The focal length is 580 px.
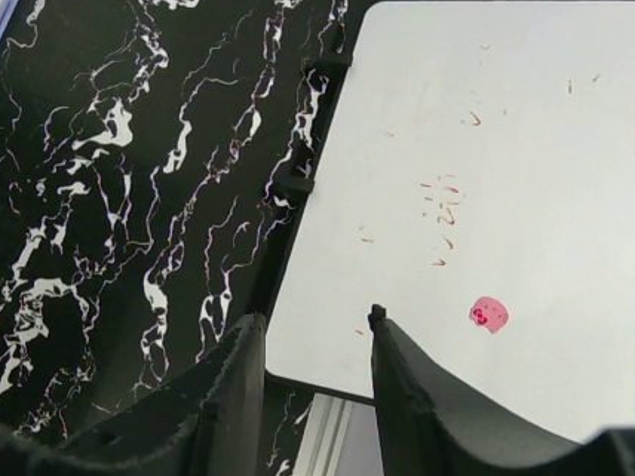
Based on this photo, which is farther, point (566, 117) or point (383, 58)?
point (383, 58)

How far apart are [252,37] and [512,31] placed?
25.1cm

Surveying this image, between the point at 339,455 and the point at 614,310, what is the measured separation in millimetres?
301

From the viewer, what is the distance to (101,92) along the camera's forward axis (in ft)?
1.55

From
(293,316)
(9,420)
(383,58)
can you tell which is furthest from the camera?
(383,58)

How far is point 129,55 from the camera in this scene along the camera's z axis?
1.606ft

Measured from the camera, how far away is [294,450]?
52.5 cm

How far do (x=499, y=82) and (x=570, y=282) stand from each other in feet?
0.67

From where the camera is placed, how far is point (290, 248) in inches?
20.76

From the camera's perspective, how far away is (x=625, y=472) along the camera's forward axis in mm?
32

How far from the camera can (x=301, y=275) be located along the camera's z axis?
51.3 centimetres

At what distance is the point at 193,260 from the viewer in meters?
0.50

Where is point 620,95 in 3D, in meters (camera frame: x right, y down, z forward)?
(0.262, -0.123, 0.499)

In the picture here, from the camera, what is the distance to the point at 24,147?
431 millimetres

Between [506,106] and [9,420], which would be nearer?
[9,420]

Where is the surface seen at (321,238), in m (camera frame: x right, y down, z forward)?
(0.003, 0.000, 0.523)

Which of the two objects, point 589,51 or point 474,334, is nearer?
point 474,334

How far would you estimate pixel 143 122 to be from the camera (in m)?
0.49

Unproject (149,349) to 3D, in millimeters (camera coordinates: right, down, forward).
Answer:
(-135, 89, 464)

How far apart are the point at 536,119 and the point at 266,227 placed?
0.26 m

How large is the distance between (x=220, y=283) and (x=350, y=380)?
0.14 m

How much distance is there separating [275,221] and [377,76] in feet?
0.59

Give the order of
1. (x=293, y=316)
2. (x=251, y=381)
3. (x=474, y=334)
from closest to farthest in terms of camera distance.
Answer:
(x=251, y=381)
(x=474, y=334)
(x=293, y=316)
